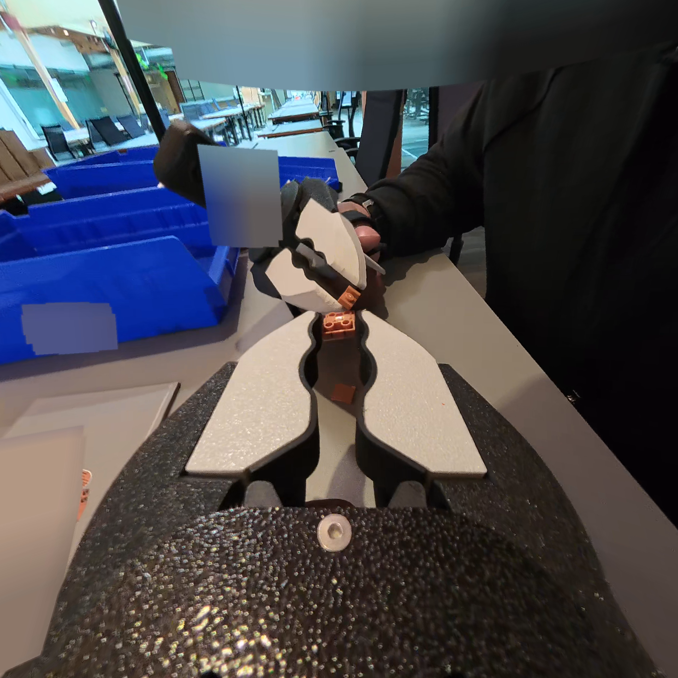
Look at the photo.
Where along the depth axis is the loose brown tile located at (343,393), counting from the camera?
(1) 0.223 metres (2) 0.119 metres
(1) 0.223 metres

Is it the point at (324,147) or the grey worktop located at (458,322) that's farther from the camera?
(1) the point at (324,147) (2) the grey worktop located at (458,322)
(1) the point at (324,147)

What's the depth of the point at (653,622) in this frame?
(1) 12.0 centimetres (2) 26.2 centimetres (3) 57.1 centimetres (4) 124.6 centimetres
(1) 12.0 centimetres

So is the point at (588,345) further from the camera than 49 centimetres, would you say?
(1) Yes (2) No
(2) No

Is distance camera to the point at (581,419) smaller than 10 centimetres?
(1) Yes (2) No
(2) No

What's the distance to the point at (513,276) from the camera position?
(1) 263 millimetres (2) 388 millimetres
(1) 263 millimetres

